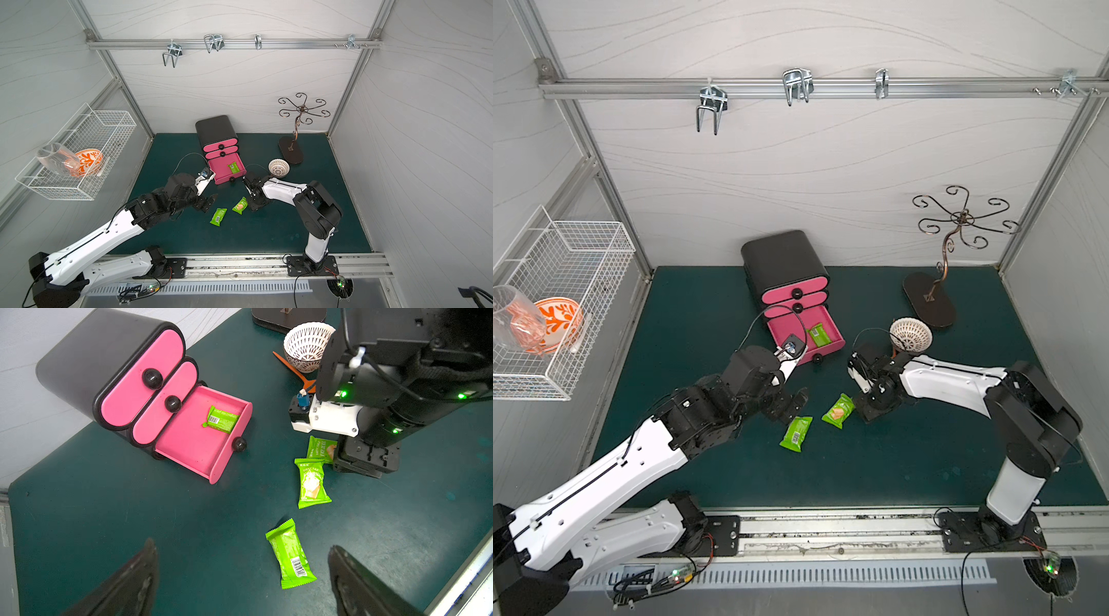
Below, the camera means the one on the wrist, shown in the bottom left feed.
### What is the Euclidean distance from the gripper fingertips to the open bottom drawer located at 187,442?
approximately 31.3 cm

